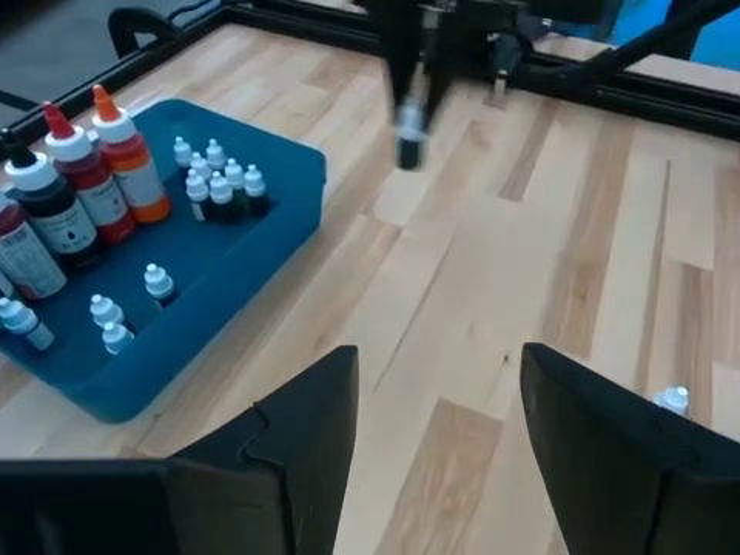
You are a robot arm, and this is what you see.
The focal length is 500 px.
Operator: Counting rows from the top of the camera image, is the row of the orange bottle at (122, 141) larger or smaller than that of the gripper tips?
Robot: The row number is smaller for the orange bottle at (122, 141).
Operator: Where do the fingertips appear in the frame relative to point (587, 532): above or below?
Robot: The fingertips appear above point (587, 532) in the frame.
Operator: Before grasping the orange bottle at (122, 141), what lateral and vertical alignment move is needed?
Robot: Shift it 227 millimeters to the left and 27 millimeters up.
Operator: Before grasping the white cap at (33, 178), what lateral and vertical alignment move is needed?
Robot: Shift it 263 millimeters to the left and 6 millimeters up.
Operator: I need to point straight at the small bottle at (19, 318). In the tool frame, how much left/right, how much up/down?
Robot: The sideways and vertical offset from the gripper's axis to the small bottle at (19, 318) is 264 millimeters to the left and 80 millimeters down.
